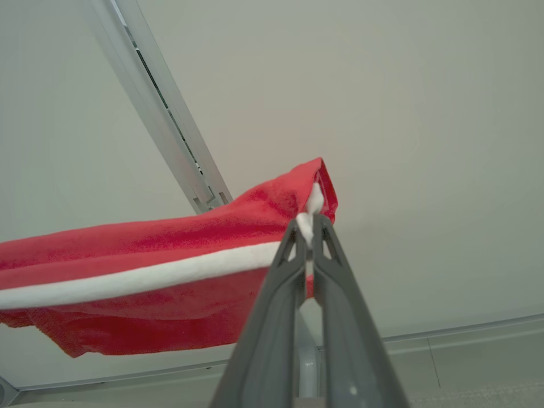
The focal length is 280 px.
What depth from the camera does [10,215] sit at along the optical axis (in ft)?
1.934

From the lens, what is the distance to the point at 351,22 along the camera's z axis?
0.341m

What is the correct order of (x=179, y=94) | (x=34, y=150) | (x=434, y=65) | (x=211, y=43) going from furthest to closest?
(x=34, y=150) → (x=179, y=94) → (x=211, y=43) → (x=434, y=65)

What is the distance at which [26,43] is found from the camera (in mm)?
431

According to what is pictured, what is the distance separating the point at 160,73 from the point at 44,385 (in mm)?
1043

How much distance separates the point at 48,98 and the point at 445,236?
67.8 cm

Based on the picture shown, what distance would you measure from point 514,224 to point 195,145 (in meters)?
0.527

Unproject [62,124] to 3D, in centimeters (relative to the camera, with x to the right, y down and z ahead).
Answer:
(-33.9, -13.0, 48.0)

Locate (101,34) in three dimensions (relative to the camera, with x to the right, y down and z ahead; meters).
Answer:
(-0.238, -0.237, 0.406)

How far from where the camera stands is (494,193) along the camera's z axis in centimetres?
39.6

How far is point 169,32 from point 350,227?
393 millimetres

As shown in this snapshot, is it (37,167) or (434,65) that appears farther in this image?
(37,167)

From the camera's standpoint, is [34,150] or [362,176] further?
[34,150]

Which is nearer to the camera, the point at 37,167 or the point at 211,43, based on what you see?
the point at 211,43

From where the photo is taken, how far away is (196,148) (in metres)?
0.455

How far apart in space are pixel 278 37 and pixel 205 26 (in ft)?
0.325

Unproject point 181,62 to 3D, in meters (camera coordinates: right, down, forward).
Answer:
(-0.126, -0.199, 0.404)

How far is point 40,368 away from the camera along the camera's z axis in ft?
2.805

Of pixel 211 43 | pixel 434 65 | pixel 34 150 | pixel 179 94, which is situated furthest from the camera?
pixel 34 150

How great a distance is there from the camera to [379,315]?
1.775 feet

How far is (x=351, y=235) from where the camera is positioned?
1.552 ft

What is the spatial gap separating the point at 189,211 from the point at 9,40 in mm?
369

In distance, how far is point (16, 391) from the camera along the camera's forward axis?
97.1 cm
